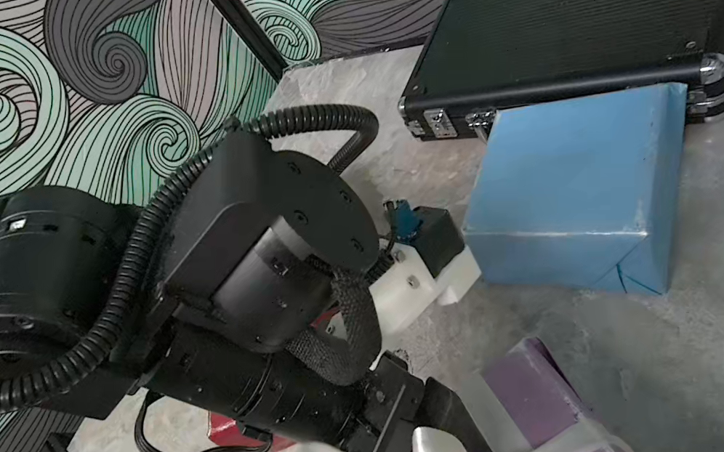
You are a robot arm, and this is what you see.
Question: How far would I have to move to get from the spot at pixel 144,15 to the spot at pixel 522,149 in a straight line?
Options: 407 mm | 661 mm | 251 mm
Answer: 661 mm

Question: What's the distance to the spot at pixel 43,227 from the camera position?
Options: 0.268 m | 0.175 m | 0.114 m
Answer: 0.175 m

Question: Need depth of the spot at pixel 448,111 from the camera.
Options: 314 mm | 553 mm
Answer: 553 mm

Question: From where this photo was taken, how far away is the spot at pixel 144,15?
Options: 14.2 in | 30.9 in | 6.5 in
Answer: 30.9 in

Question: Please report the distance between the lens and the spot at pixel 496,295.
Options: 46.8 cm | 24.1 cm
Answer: 46.8 cm

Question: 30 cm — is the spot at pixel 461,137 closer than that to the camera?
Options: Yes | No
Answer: No

